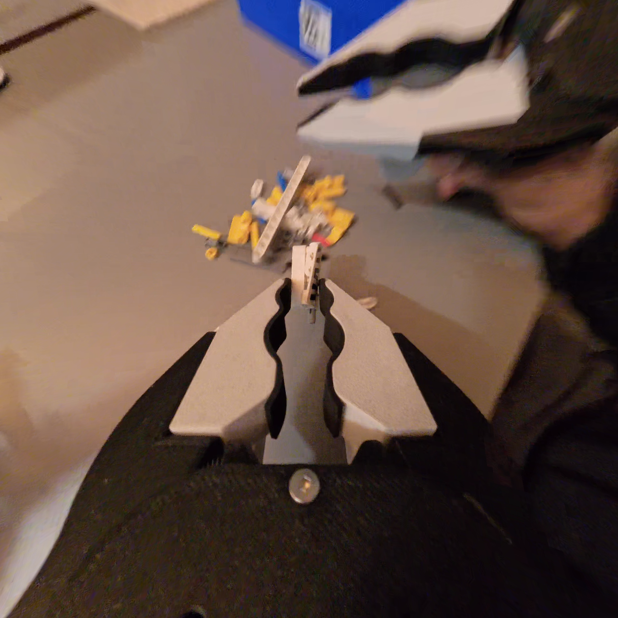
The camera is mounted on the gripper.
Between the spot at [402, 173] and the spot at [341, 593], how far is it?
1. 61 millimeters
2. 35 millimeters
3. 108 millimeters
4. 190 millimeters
4. 190 millimeters
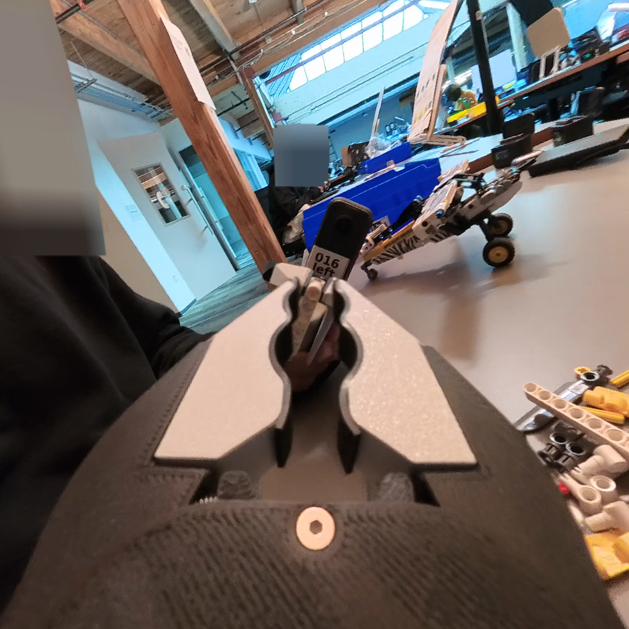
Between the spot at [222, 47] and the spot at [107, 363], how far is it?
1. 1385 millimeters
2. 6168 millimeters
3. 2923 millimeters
2. 6168 millimeters
